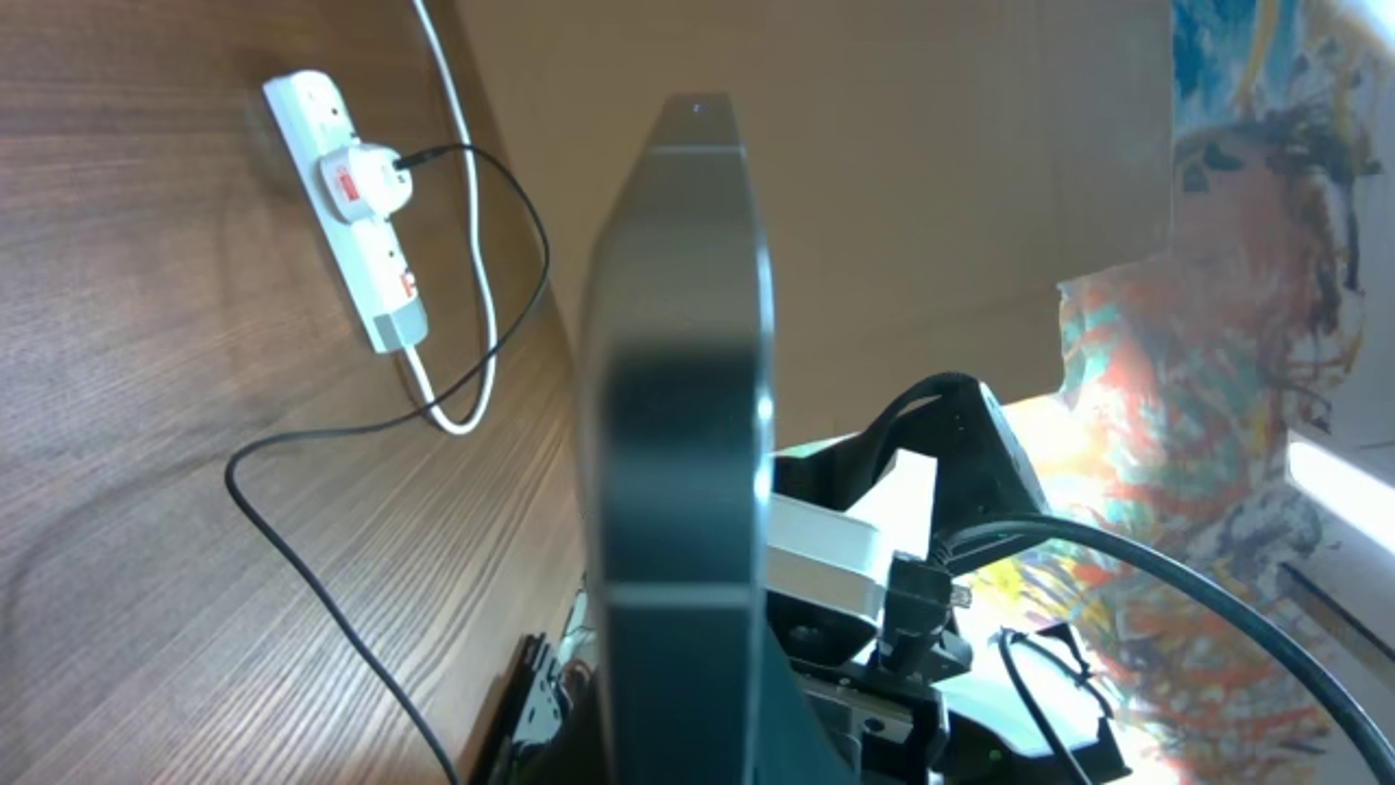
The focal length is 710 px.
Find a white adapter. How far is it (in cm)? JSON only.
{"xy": [356, 186], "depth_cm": 48.0}
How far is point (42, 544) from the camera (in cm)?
29.2
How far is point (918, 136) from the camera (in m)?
0.852
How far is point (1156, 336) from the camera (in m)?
2.649
